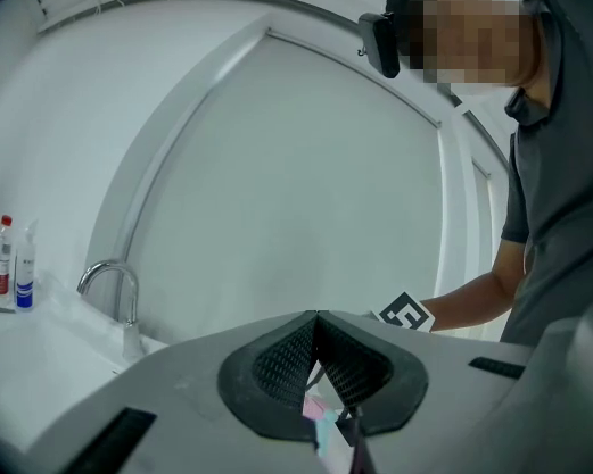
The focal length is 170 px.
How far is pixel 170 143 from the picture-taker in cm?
56.9

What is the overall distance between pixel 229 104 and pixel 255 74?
0.259 m

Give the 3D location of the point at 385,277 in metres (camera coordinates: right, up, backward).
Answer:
(0.412, -0.197, -0.734)

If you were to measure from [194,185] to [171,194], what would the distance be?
0.096 meters

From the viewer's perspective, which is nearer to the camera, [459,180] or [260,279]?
[260,279]

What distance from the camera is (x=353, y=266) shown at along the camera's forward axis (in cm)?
70.3

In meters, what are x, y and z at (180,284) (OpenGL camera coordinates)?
(-0.420, -0.175, -0.558)

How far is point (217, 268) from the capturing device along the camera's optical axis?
0.592 meters

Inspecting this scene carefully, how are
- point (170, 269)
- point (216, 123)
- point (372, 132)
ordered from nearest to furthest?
point (170, 269) → point (216, 123) → point (372, 132)

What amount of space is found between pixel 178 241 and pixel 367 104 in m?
1.200

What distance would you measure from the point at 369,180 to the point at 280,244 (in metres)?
0.523

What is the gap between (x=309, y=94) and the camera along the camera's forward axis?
731 millimetres

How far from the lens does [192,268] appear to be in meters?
0.572

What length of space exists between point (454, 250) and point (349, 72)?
133.1cm

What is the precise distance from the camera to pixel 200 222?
0.591 m

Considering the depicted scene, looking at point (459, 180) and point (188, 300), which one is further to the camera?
point (459, 180)

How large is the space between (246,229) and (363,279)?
20.86 inches

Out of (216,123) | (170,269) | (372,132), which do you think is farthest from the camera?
(372,132)

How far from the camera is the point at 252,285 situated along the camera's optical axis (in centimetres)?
61.2

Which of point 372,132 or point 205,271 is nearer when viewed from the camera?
point 205,271

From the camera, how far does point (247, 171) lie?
64.2 centimetres

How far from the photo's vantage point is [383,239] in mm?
748

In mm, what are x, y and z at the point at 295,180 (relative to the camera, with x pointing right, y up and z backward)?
(-6, 233, -680)
